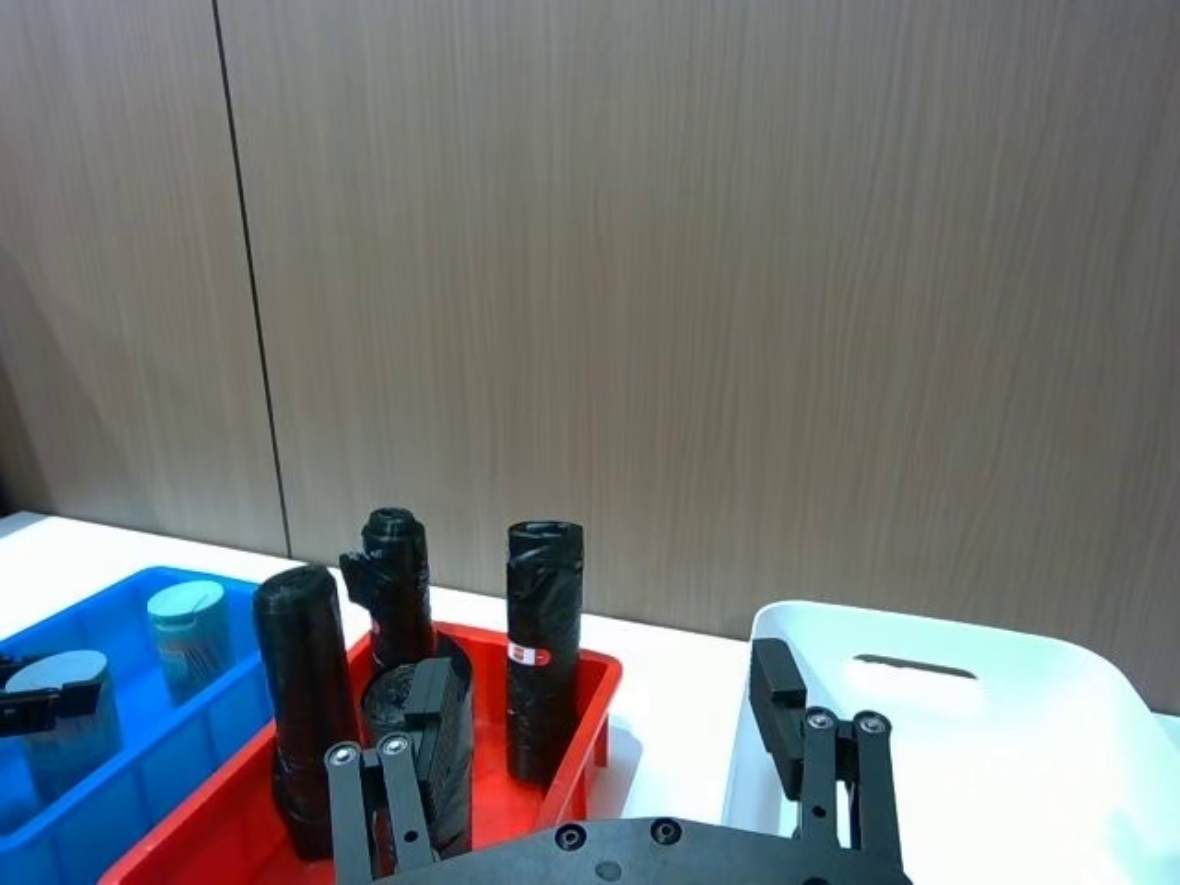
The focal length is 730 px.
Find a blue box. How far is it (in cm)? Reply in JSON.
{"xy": [67, 839], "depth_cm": 35.0}
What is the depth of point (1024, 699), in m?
0.421
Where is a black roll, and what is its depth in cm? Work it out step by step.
Position in the image: (542, 548)
Edge pixels: (509, 652), (578, 652)
Span in pixels = 578 − 509 = 69 px
Real span ≈ 4.1 cm
Depth = focal length × real span ÷ span in pixels = 730 × 4.1 ÷ 69 = 43.4 cm
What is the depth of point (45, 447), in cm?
80.6
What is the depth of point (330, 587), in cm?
37.5
